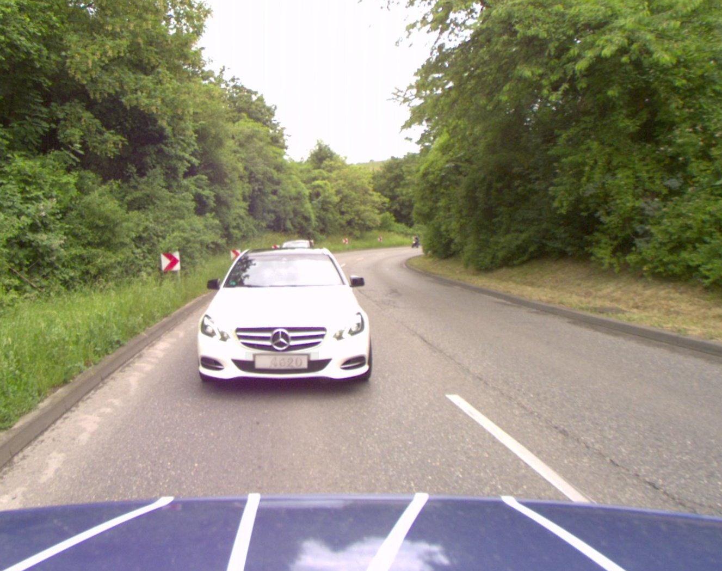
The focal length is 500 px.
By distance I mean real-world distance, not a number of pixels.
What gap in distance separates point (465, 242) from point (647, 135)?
10475 millimetres

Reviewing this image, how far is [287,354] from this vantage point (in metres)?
4.78

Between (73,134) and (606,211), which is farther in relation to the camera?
(606,211)

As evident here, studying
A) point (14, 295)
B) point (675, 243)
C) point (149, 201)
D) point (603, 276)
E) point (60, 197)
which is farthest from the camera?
point (149, 201)

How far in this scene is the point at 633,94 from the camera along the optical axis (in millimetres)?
11582

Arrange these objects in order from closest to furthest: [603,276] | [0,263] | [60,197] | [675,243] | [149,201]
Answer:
[0,263]
[60,197]
[675,243]
[603,276]
[149,201]

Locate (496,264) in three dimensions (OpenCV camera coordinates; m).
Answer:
(4.46, -0.80, 19.03)

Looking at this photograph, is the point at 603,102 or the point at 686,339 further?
the point at 603,102

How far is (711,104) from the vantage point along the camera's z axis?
1202 cm

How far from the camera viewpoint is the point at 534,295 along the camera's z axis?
13274 millimetres

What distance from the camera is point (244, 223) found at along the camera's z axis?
3147 centimetres

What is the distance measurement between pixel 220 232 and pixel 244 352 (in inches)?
781

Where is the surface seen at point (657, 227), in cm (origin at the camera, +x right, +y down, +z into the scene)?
(557, -120, 1119)

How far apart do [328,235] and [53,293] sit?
152 ft

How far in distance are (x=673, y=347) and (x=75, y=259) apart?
34.9 ft

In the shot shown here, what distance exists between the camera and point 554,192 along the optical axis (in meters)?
12.5

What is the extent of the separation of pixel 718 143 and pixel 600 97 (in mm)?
2156

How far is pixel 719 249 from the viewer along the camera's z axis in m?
10.00

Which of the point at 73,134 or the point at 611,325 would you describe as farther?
the point at 73,134

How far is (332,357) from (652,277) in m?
8.82

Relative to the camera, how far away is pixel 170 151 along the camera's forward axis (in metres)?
16.1

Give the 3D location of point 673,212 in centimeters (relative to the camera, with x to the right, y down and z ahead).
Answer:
(577, -147, 1101)

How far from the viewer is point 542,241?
1658cm
